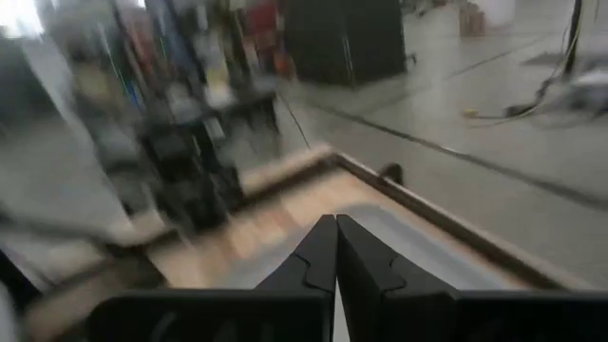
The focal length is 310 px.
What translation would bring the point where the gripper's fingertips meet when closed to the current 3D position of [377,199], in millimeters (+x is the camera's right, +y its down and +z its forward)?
(142, 35, 549)

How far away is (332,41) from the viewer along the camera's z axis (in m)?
4.05

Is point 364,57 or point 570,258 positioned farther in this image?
point 364,57

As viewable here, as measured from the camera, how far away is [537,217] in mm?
1567

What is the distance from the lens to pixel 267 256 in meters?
0.56

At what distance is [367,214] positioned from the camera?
0.62 m

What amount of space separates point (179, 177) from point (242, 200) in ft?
0.77

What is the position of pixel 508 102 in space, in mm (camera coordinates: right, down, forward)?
(1787, -634, 2703)

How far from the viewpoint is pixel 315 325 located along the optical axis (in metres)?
0.04

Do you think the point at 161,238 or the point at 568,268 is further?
the point at 568,268

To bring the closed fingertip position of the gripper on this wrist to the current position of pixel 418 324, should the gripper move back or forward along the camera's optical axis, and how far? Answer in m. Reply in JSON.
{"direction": "back", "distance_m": 0.064}

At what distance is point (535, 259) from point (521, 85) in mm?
3167

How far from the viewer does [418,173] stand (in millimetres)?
2119

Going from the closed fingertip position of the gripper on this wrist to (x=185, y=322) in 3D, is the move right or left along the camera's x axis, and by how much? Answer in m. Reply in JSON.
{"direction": "left", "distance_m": 0.025}

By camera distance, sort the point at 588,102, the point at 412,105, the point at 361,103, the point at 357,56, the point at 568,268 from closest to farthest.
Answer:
the point at 568,268
the point at 588,102
the point at 412,105
the point at 361,103
the point at 357,56

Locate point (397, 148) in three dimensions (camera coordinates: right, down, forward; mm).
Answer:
(731, -202, 2471)

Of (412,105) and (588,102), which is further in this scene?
(412,105)

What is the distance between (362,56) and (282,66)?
47.20 inches

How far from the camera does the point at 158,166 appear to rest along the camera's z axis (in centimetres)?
51.1

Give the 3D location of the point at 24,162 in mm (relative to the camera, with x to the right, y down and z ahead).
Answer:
(-3123, -123, 3391)

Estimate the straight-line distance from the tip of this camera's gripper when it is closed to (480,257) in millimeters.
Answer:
460

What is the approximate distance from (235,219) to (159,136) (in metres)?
0.26

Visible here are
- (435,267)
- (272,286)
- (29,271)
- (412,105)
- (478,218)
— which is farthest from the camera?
(412,105)

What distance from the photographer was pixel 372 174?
27.88 inches

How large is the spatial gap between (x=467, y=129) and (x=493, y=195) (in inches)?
34.54

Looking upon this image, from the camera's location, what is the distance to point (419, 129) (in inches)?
103.62

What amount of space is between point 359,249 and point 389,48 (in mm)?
4438
